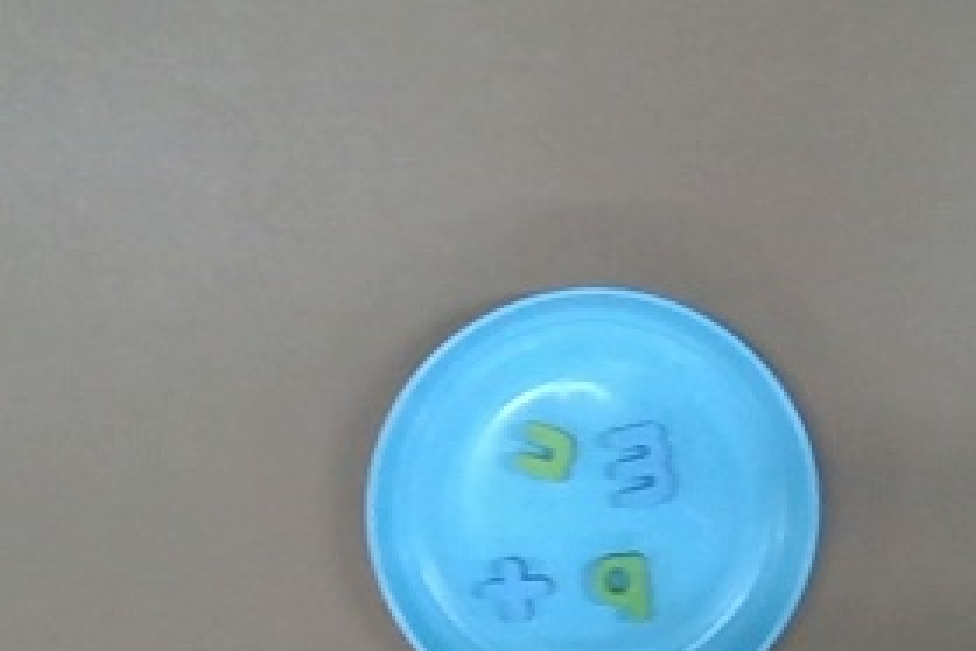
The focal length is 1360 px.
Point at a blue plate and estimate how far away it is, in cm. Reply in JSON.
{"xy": [718, 607], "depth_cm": 62.7}
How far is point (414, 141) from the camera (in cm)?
60.5
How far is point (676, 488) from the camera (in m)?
0.62
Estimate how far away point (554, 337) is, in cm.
60.7
